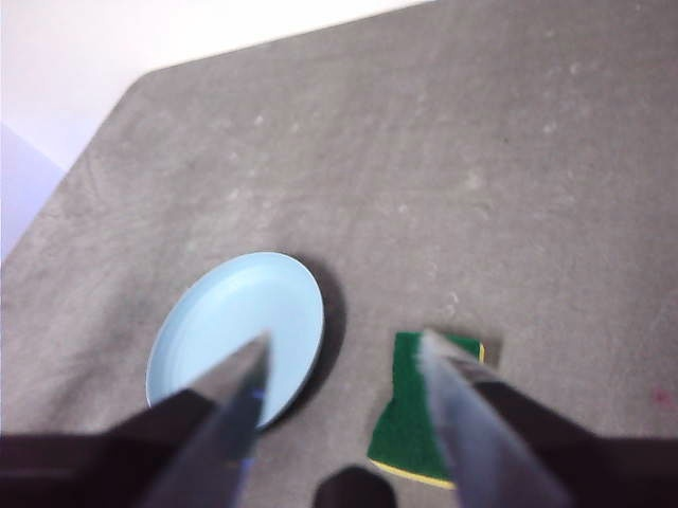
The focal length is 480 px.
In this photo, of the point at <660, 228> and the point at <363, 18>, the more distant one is the point at <363, 18>.
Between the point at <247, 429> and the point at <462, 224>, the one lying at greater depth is the point at <462, 224>.
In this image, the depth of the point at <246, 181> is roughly 63.3 cm.
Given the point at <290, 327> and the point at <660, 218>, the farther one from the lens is the point at <290, 327>.
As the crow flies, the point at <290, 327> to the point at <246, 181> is 25.0 cm.
